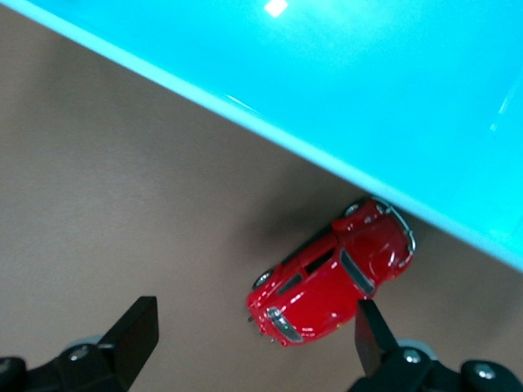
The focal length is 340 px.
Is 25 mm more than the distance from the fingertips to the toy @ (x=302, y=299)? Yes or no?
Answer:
no
